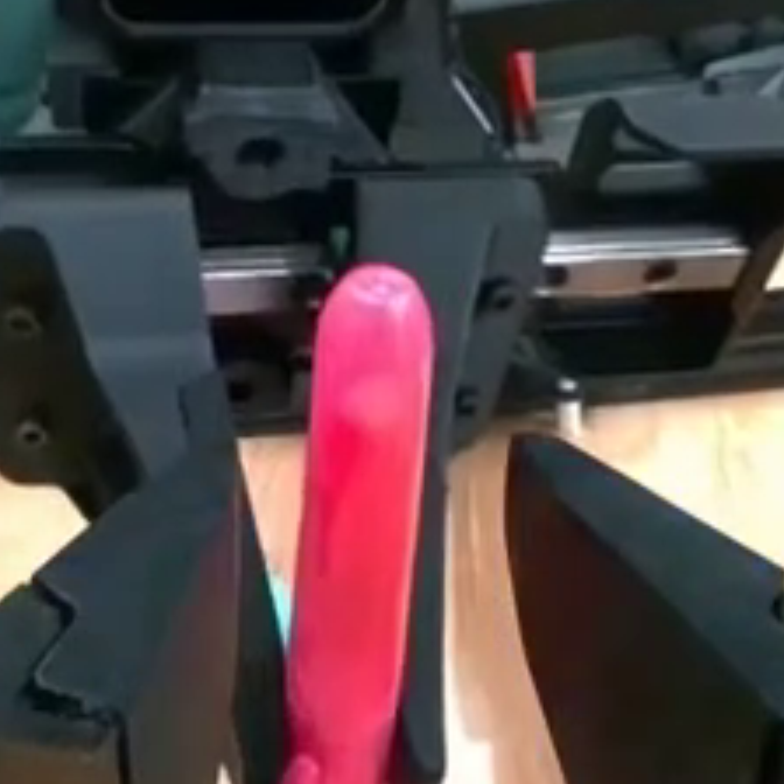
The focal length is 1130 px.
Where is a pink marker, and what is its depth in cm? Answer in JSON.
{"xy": [362, 477], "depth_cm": 9.6}
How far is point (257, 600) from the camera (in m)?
0.127
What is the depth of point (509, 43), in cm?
92.1
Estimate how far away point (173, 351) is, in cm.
14.8
